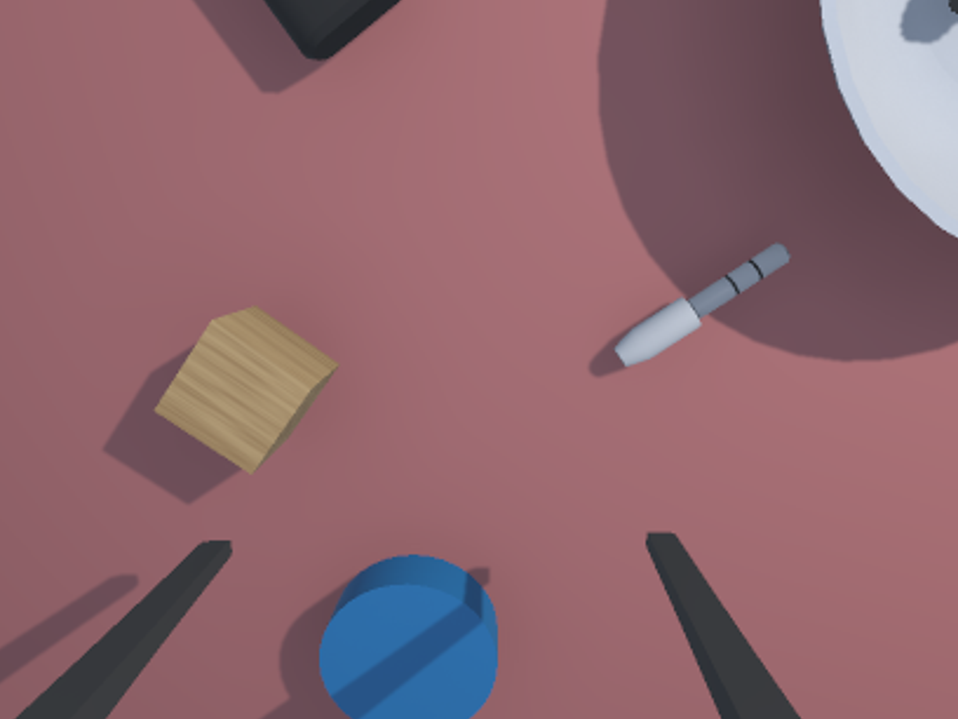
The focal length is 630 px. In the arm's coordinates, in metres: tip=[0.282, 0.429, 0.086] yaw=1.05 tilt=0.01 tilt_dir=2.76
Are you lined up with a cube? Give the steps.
Cube: at (245, 386)
Going straight down, the gripper lands at: (452, 473)
Offset right in the image ≈ -0.049 m
Offset up in the image ≈ 0.035 m
Image right, in the arm's axes = (cos(yaw), sin(yaw)) = (cos(1.05), sin(1.05)) = (0.498, 0.867)
Image up, in the arm's axes = (-sin(yaw), cos(yaw)) = (-0.867, 0.498)
Move = offset right × image right + offset up × image up = -0.049 × (0.498, 0.867) + 0.035 × (-0.867, 0.498) = (-0.055, -0.025) m
Goal = tip + move = (0.282, 0.429) + (-0.055, -0.025) = (0.227, 0.404) m
Distance to move = √((-0.055)² + (-0.025)²) = 0.060 m
Lined up (within 0.02 m)? 0.060 ≥ 0.02, so no
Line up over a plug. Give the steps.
Plug: at (696, 306)
Going straight down, the gripper lands at: (452, 473)
Offset right in the image ≈ 0.070 m
Offset up in the image ≈ 0.052 m
Image right, in the arm's axes = (cos(yaw), sin(yaw)) = (cos(1.05), sin(1.05)) = (0.498, 0.867)
Image up, in the arm's axes = (-sin(yaw), cos(yaw)) = (-0.867, 0.498)
Move = offset right × image right + offset up × image up = 0.070 × (0.498, 0.867) + 0.052 × (-0.867, 0.498) = (-0.010, 0.087) m
Goal = tip + move = (0.282, 0.429) + (-0.010, 0.087) = (0.272, 0.516) m
Distance to move = √((-0.010)² + 0.087²) = 0.088 m
Already lined up (within 0.02 m)? 0.088 ≥ 0.02, so no
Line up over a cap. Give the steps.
Cap: at (412, 647)
Going straight down, the gripper lands at: (452, 473)
Offset right in the image ≈ -0.012 m
Offset up in the image ≈ -0.049 m
Image right, in the arm's axes = (cos(yaw), sin(yaw)) = (cos(1.05), sin(1.05)) = (0.498, 0.867)
Image up, in the arm's axes = (-sin(yaw), cos(yaw)) = (-0.867, 0.498)
Move = offset right × image right + offset up × image up = -0.012 × (0.498, 0.867) + (-0.049) × (-0.867, 0.498) = (0.037, -0.035) m
Goal = tip + move = (0.282, 0.429) + (0.037, -0.035) = (0.319, 0.394) m
Distance to move = √(0.037² + (-0.035)²) = 0.051 m
Already lined up (within 0.02 m)? 0.051 ≥ 0.02, so no
